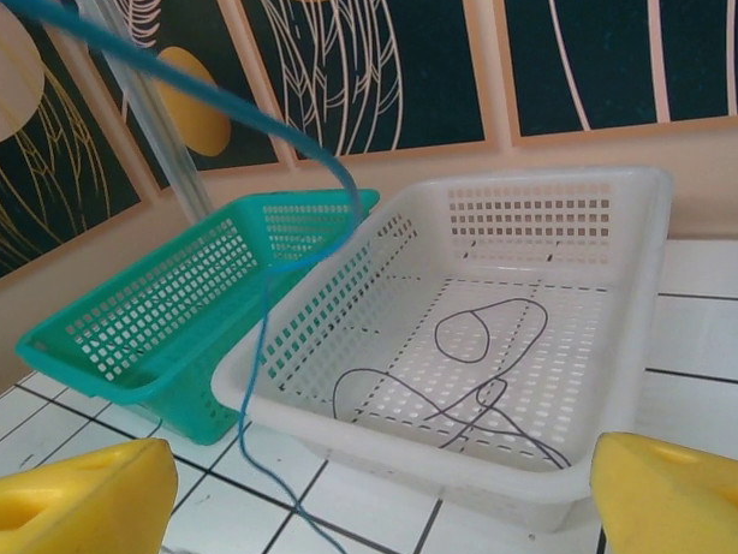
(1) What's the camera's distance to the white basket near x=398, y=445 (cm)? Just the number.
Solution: 23.7
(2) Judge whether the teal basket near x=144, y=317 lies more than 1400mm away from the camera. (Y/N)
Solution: N
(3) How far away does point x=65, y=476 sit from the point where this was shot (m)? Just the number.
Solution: 0.074
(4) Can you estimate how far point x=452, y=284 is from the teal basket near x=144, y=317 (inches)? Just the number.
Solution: 14.6
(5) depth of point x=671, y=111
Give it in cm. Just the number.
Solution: 46.4
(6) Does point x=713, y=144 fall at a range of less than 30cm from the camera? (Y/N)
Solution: N
